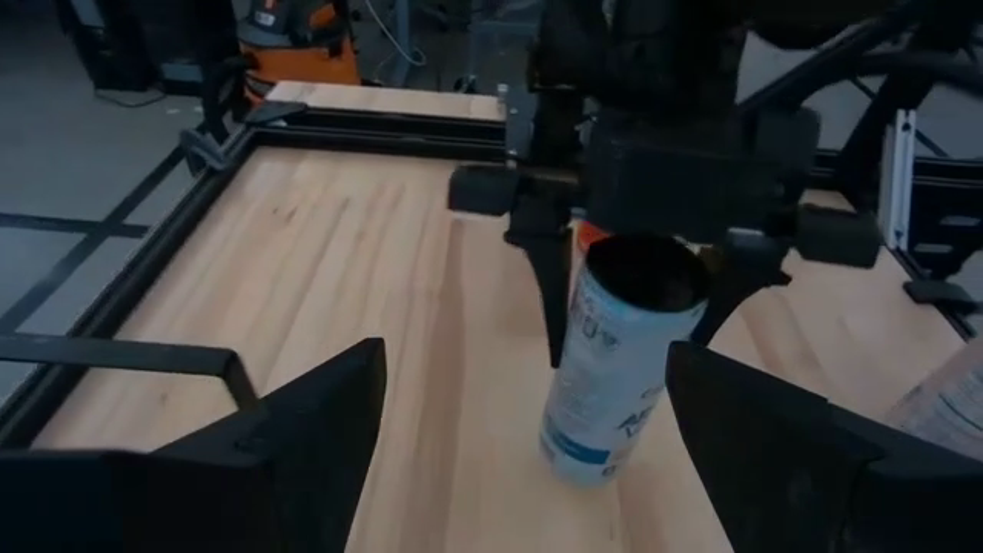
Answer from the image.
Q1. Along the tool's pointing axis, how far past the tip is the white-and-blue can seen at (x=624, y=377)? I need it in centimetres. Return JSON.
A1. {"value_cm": 10.6}

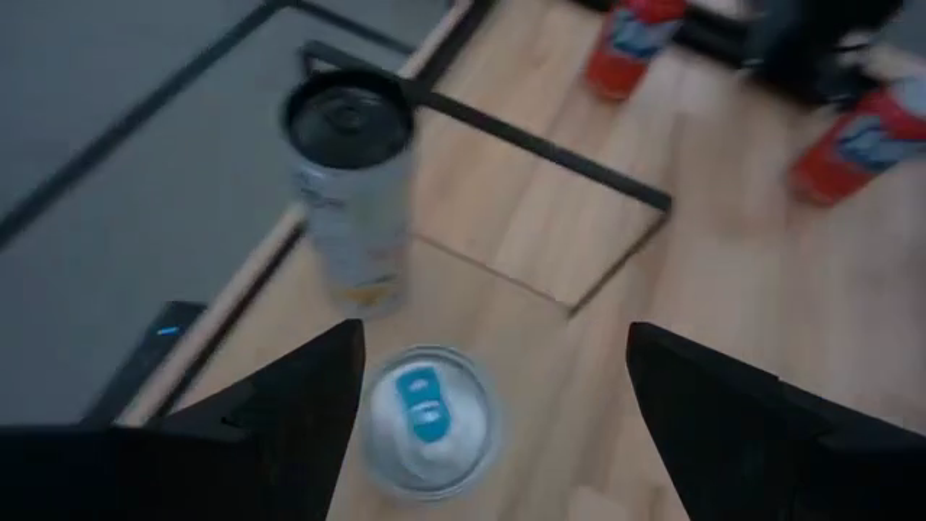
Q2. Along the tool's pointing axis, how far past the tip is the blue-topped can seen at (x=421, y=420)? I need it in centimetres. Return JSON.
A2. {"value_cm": 3.4}

